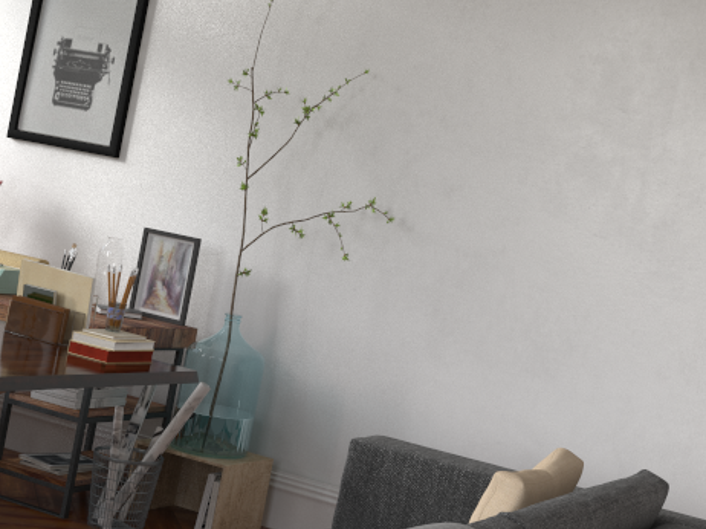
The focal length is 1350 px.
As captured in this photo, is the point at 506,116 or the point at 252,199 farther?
the point at 252,199

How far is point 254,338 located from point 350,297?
19.3 inches

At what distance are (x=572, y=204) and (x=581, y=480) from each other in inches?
41.6

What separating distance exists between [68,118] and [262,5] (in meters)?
1.10

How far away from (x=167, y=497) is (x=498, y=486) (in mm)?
2745

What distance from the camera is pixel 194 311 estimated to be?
597 cm

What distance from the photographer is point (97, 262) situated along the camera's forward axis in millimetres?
5876

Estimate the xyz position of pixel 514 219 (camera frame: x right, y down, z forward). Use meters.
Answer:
(0.63, -0.18, 5.28)

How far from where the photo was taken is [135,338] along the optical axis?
4.40m

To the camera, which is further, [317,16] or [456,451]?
[317,16]

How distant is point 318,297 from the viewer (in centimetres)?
568

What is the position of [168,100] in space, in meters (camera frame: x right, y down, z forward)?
(-0.81, -0.73, 6.10)

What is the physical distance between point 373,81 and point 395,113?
172 millimetres

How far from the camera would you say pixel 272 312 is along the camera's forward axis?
5784 millimetres

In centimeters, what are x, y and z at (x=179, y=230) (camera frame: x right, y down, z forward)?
(-75, -15, 603)

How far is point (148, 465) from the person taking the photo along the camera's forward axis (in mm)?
5208

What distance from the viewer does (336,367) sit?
18.4ft

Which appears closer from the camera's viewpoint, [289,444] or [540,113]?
[540,113]

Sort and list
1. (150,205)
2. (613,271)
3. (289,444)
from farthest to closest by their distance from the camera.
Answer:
(150,205) → (289,444) → (613,271)

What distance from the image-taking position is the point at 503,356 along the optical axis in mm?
5271

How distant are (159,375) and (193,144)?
197 cm

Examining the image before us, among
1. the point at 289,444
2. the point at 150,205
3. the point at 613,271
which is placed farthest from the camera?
the point at 150,205

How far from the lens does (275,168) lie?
5817mm
